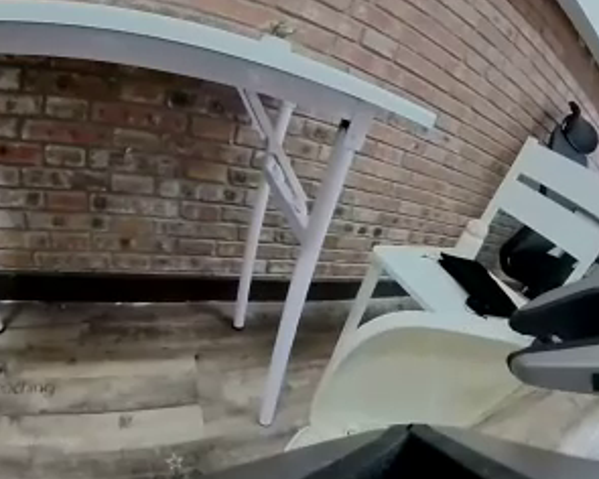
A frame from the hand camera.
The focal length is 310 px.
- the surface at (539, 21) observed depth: 78.4 centimeters
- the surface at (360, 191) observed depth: 101.6 centimeters
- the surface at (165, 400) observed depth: 70.4 centimeters
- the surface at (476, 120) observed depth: 97.1 centimeters
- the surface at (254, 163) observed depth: 87.9 centimeters
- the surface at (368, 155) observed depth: 95.3 centimeters
